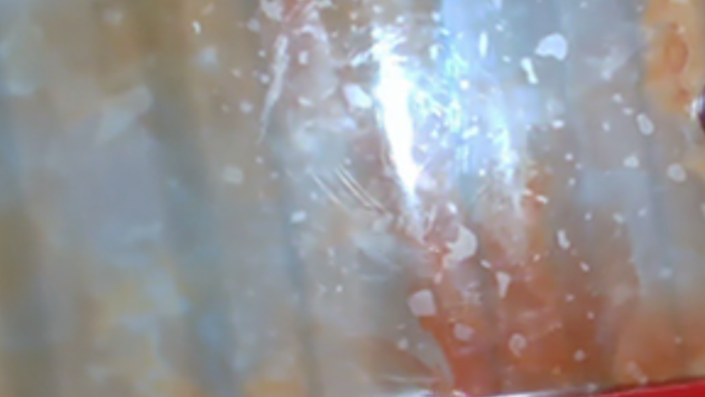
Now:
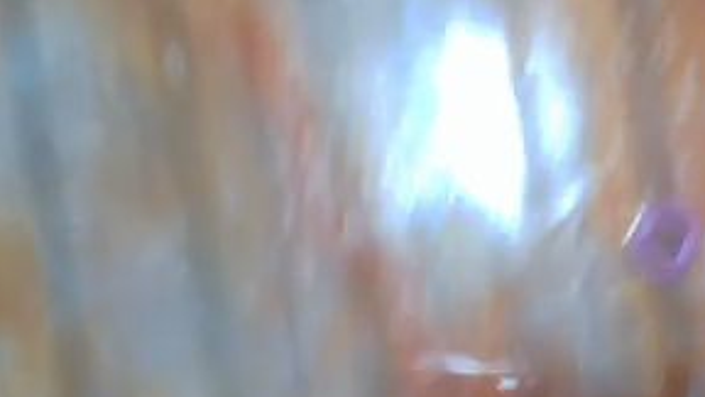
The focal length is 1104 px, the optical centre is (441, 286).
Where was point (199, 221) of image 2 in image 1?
[171, 77]
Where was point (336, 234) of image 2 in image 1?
[337, 100]
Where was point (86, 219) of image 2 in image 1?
[31, 72]
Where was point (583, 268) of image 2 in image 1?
[640, 137]
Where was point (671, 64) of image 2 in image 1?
out of view
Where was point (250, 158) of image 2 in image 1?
out of view
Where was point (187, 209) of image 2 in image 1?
[156, 61]
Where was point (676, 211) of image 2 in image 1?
out of view
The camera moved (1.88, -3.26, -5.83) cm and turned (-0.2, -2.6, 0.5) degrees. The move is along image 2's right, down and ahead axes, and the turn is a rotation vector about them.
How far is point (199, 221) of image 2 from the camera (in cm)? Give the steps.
In image 1: (171, 77)
Lens distortion: small
With the camera's turn undone = (171, 77) rotated by (0.2, 2.6, -0.5) degrees = (222, 77)
Parallax in y = 77 - 221 = -144 px
Pixels from centre = 77 - 286 = -209 px
Depth = (focal length * move down - pixels from centre * move ahead) / parallax = (1104 * (-3.26) - (-209) * (-5.83)) / (-144) = (-3599.04 - 1218.47) / (-144) = -4817.51 / (-144) = 33.5 cm
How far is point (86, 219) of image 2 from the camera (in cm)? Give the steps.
In image 1: (31, 72)
Lens distortion: small
With the camera's turn undone = (31, 72) rotated by (0.2, 2.6, -0.5) degrees = (85, 75)
Parallax in y = 75 - 219 = -144 px
Pixels from centre = 75 - 286 = -211 px
Depth = (focal length * move down - pixels from centre * move ahead) / parallax = (1104 * (-3.26) - (-211) * (-5.83)) / (-144) = (-3599.04 - 1230.13) / (-144) = -4829.17 / (-144) = 33.5 cm
